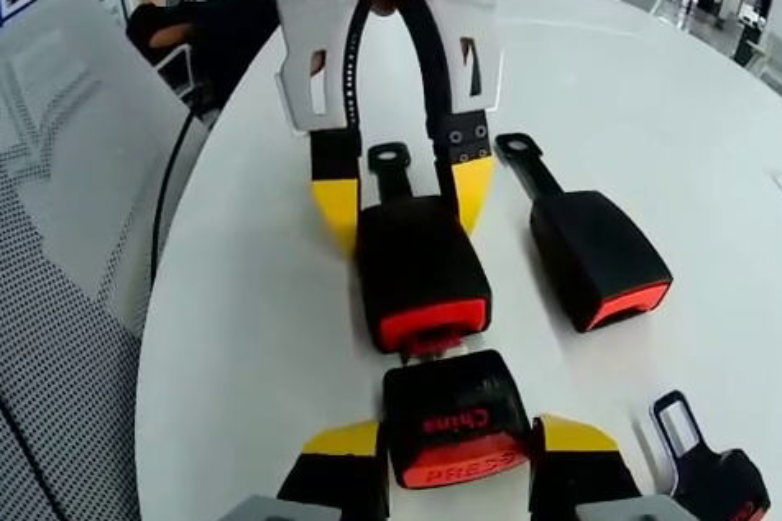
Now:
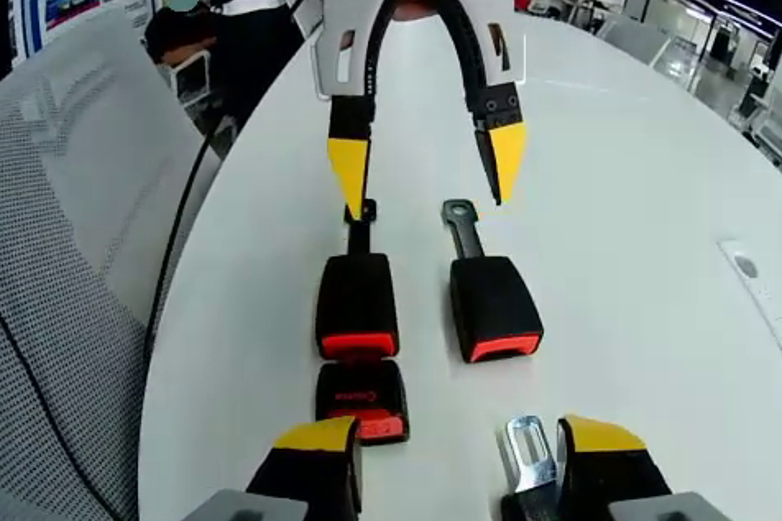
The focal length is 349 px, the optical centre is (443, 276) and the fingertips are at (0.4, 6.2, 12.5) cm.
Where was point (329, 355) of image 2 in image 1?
[390, 343]
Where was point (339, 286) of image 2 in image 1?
[385, 249]
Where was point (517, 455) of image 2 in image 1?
[667, 445]
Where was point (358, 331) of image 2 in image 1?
[431, 302]
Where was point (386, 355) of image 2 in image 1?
[475, 334]
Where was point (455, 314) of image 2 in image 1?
[550, 269]
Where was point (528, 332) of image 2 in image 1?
[653, 283]
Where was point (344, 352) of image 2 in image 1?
[412, 336]
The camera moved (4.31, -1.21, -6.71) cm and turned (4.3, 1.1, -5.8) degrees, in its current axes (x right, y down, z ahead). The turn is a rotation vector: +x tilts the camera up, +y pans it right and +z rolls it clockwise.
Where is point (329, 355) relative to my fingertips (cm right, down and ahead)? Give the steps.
Same point in image 1: (390, 343)
Lens distortion: too large to triangulate
Estimated depth ≈ 20.3 cm
Right of the camera ≈ -7.0 cm
Down from the camera ≈ 4.9 cm
Offset = (right, down, depth) - fingertips = (-7.0, 4.9, 20.3) - (0.4, 6.2, 12.5) = (-7.4, -1.3, 7.8) cm
Between the fingers? no
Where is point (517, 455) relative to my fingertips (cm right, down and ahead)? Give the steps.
Same point in image 1: (667, 445)
Lens distortion: too large to triangulate
Estimated depth ≈ 18.5 cm
Right of the camera ≈ 4.4 cm
Down from the camera ≈ 10.7 cm
Offset = (right, down, depth) - fingertips = (4.4, 10.7, 18.5) - (0.4, 6.2, 12.5) = (4.0, 4.5, 6.0) cm
Between the fingers? no
